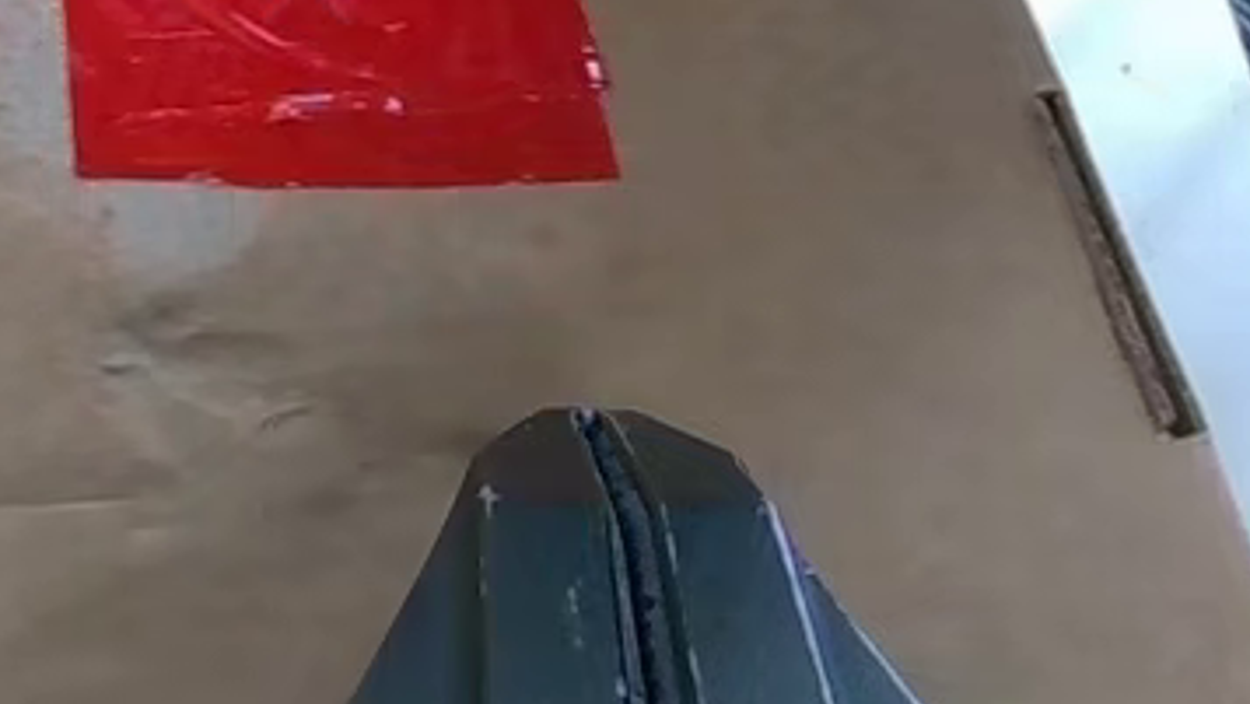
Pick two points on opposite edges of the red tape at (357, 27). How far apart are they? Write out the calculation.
Actual size ≈ 4.1 cm
Edges: (67, 42), (584, 17)
Size in pixels = √((584 - 67)² + (42 - 17)²) = 518 px
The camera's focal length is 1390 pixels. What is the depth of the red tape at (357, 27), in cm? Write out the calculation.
Depth = focal length · actual size / size in pixels = 1390 · 4.1 / 518 = 11.0 cm
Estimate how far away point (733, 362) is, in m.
0.110
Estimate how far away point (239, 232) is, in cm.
10.6
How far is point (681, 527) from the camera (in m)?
0.076
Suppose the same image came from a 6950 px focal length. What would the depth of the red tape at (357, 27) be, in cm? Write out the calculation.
Depth = focal length · actual size / size in pixels = 6950 · 4.1 / 518 = 55.0 cm
